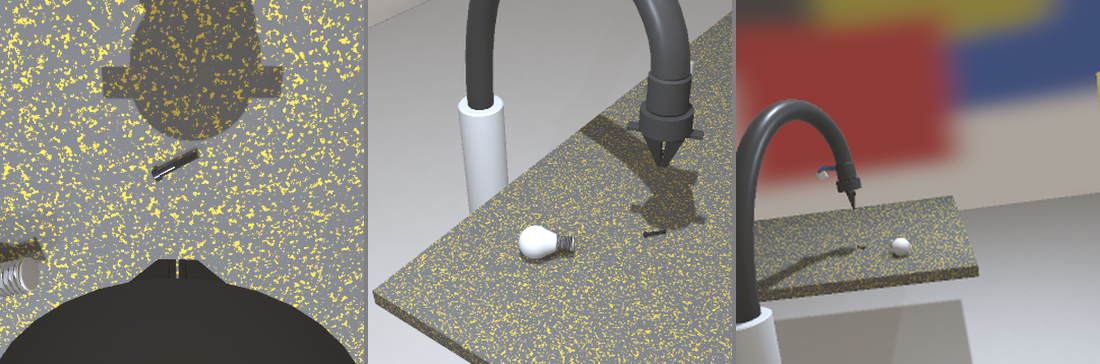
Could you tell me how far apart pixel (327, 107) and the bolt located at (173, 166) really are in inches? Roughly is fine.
around 4 inches
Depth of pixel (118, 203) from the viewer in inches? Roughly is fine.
around 10 inches
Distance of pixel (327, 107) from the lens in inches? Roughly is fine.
around 9 inches
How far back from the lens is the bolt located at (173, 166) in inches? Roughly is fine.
around 9 inches
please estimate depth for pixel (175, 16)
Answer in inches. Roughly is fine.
around 8 inches
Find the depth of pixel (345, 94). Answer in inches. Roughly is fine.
around 9 inches
